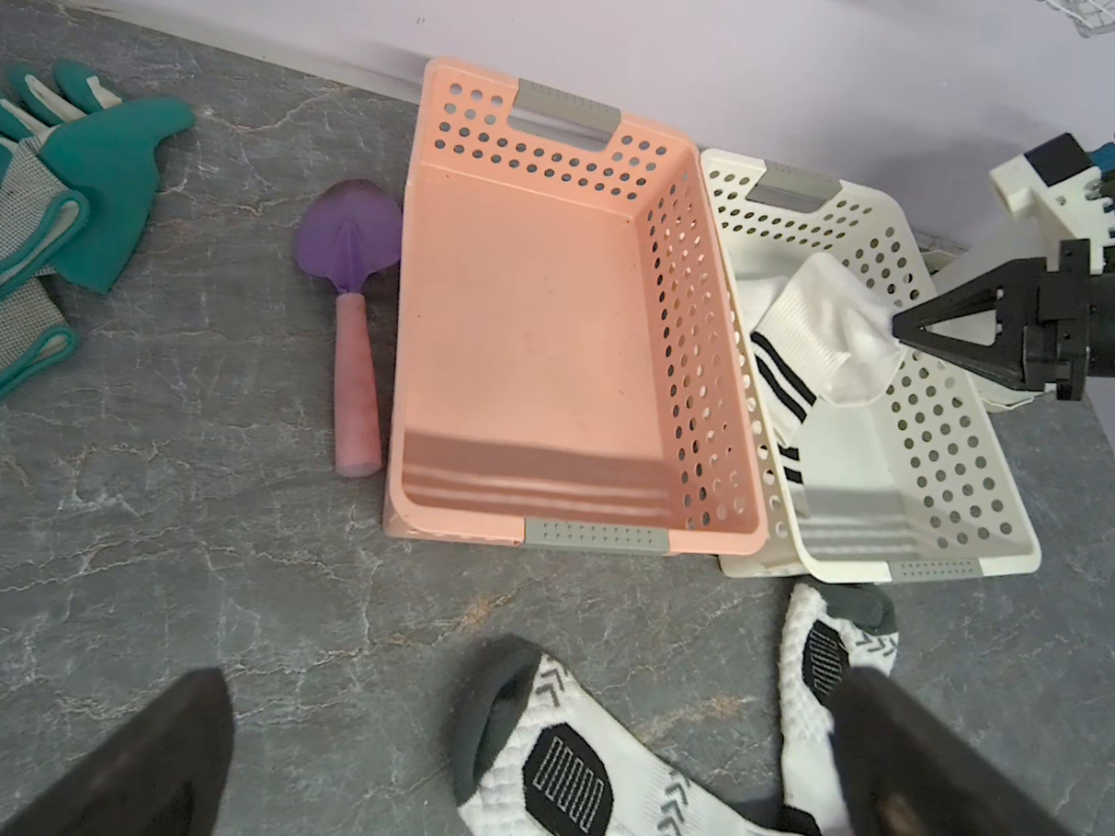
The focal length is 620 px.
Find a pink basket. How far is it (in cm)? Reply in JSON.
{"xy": [575, 425], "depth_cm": 42.2}
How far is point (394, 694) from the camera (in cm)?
32.3
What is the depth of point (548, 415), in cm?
41.9
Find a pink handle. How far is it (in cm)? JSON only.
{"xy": [355, 372], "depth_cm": 36.2}
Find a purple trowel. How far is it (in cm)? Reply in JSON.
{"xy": [348, 234], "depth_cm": 40.0}
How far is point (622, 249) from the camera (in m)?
0.509
